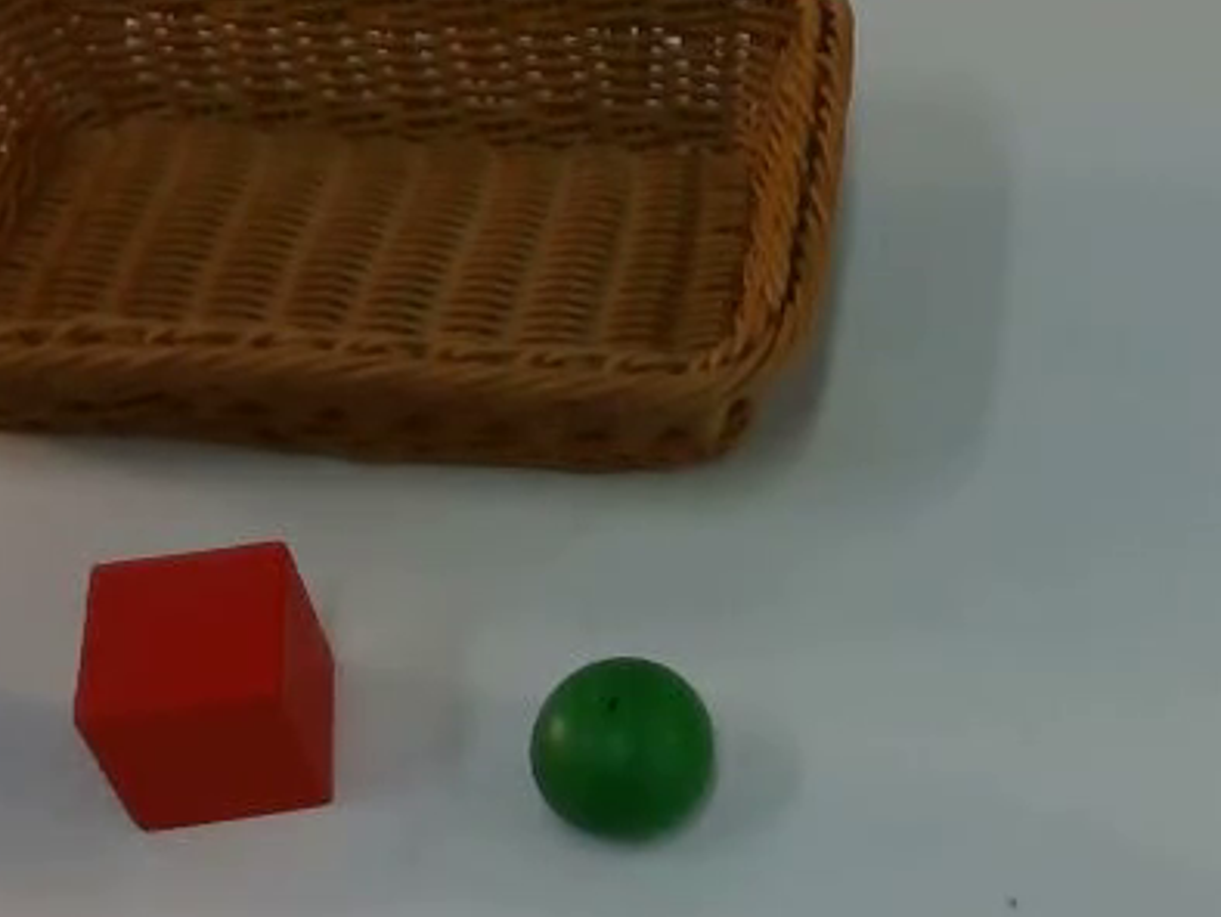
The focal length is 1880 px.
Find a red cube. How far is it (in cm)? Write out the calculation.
Pixel: (206, 680)
Opposite edges: (187, 556), (220, 817)
Span in pixels = √((220 − 187)² + (817 − 556)²) = 263 px
True span ≈ 6.5 cm
Distance = focal length × true span / span in pixels = 1880 × 6.5 / 263 = 46.5 cm
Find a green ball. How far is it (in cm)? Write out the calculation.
Pixel: (624, 751)
Opposite edges: (531, 748), (714, 748)
Span in pixels = 714 − 531 = 183 px
True span ≈ 4.3 cm
Distance = focal length × true span / span in pixels = 1880 × 4.3 / 183 = 44.2 cm
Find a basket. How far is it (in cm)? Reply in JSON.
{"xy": [370, 202], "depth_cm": 60.6}
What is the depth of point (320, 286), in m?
0.579
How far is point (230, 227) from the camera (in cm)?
60.0
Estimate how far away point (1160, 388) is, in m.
0.550
